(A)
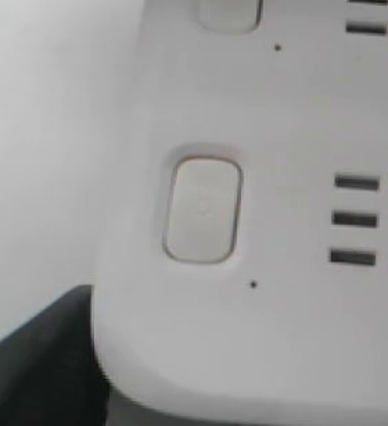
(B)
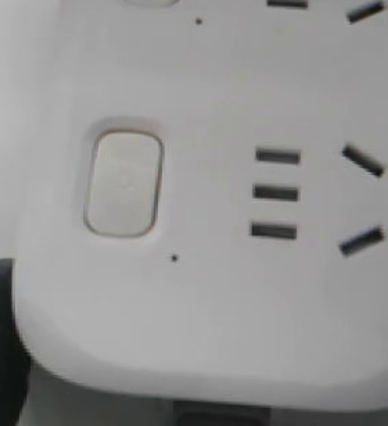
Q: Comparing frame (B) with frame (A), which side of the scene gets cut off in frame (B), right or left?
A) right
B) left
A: B
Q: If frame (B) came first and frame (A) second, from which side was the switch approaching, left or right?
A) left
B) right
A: A
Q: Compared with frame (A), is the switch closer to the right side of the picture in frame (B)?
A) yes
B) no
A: B
